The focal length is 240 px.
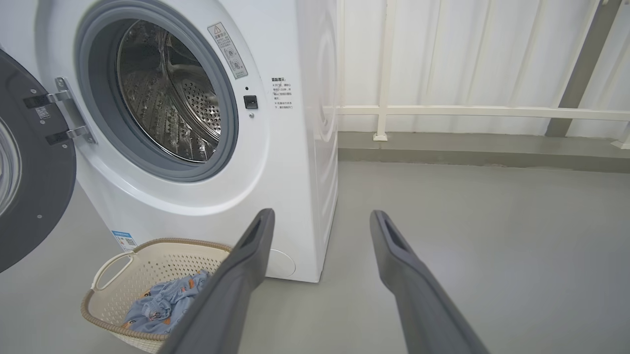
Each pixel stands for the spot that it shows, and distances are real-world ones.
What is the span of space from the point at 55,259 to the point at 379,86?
1365mm

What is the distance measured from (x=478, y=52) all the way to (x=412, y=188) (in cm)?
63.1

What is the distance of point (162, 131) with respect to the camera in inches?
22.49

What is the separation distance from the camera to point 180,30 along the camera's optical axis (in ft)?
1.164

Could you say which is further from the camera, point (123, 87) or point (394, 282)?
point (123, 87)

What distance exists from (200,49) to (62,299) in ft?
2.418

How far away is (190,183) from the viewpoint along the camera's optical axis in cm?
51.5

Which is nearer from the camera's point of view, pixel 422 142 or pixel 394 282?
pixel 394 282

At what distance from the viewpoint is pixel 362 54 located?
109.0 cm

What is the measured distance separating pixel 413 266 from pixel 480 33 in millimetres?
1263

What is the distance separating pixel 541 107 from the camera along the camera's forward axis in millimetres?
1017

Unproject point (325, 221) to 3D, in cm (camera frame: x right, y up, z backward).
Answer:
(3.2, -12.0, -63.2)

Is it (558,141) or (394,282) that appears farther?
(558,141)

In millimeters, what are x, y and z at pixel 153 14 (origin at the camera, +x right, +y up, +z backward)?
(-234, 235, -349)

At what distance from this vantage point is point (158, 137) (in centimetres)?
56.2

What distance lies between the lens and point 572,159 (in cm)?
96.6

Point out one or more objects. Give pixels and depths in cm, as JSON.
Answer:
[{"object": "white railing", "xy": [482, 113], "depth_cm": 106.2}]

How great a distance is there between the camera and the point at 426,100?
1121 millimetres
